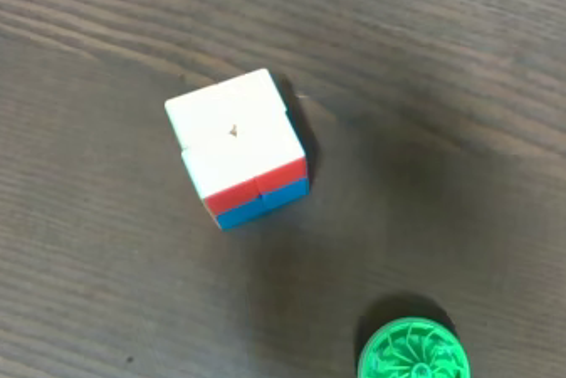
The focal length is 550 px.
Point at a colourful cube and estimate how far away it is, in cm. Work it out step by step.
Location: (242, 152)
Edge pixels: (187, 169), (291, 126)
Size in the image = √((291 − 187)² + (169 − 126)²) = 113 px
Actual size ≈ 4.9 cm
Distance from the camera = focal length × actual size ÷ size in the image = 550 × 4.9 ÷ 113 = 23.8 cm
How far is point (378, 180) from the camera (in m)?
0.296
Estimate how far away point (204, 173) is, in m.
0.233
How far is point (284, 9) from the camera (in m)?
0.319
